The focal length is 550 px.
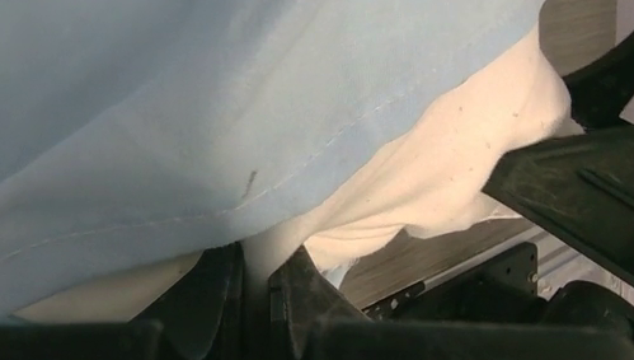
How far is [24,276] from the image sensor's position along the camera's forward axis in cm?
11.6

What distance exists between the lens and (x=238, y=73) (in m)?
0.113

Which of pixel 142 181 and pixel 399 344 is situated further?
pixel 142 181

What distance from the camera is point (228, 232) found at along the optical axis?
0.382ft

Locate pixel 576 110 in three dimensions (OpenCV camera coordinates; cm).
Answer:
(12.8, -3.5, 28.5)

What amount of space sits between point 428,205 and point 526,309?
1.164 ft

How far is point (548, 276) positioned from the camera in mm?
621

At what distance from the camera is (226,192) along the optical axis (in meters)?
0.116

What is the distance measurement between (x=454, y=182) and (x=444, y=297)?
34.7 cm

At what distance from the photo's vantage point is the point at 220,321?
0.262ft

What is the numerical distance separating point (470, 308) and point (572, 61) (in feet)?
0.914

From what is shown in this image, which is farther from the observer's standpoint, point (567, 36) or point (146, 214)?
point (567, 36)

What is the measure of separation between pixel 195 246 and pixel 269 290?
0.027 metres

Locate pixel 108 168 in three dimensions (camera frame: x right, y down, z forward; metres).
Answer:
(-0.043, -0.002, 0.110)

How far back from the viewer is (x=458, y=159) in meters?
0.180

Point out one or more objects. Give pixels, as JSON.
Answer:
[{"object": "pillowcase", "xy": [107, 51]}]

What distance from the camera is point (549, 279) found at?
62.2cm

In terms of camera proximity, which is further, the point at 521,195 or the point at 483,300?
the point at 483,300
